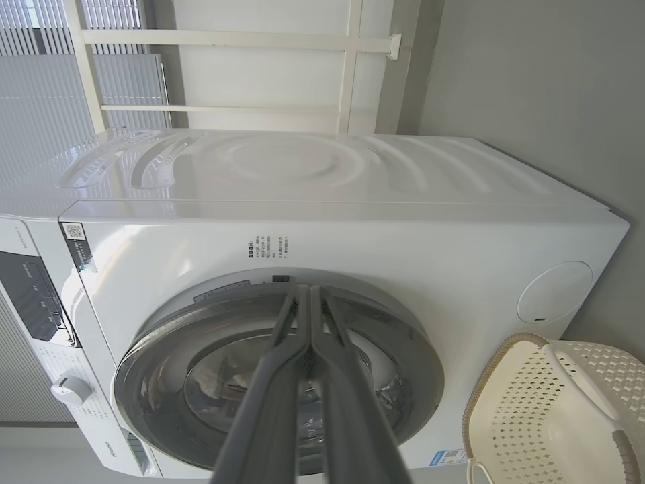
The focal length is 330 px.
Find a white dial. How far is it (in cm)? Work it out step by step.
Position in the image: (72, 390)
Endpoints: (54, 382), (87, 398)
Size in the image = √((87 − 54)² + (398 − 382)²) = 37 px
True size ≈ 5.2 cm
Distance = focal length × true size ÷ size in the image = 330 × 5.2 ÷ 37 = 46.4 cm
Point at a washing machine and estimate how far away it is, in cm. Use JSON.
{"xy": [152, 240], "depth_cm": 35.7}
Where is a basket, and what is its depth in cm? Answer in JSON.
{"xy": [576, 419], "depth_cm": 49.3}
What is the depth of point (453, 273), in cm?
40.1
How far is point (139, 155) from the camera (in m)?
0.50
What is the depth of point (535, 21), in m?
0.55
